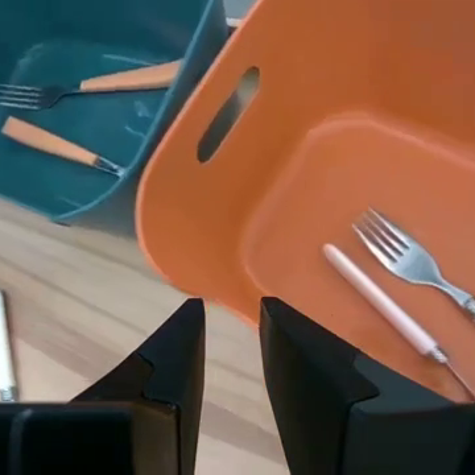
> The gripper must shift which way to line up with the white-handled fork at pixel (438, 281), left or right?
Right, no doubt.
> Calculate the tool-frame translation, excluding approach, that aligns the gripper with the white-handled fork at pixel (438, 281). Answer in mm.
Shift 136 mm to the right and 59 mm down.
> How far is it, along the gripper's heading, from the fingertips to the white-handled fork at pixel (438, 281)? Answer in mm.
135 mm or so.
